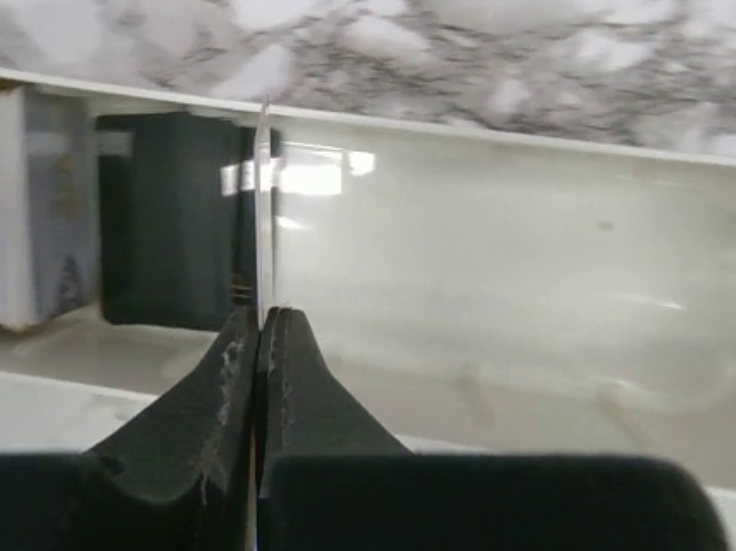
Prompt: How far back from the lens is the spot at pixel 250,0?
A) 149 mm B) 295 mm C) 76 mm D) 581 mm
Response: B) 295 mm

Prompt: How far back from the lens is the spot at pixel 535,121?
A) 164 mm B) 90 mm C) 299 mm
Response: C) 299 mm

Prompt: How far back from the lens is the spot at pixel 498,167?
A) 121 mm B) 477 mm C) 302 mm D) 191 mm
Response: C) 302 mm

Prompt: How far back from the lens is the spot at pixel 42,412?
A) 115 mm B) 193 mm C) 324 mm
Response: C) 324 mm

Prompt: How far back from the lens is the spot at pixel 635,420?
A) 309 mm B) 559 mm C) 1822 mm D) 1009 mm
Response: A) 309 mm

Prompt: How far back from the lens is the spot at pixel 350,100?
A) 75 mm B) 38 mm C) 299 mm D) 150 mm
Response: C) 299 mm

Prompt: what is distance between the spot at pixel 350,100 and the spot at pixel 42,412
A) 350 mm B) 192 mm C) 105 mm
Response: B) 192 mm

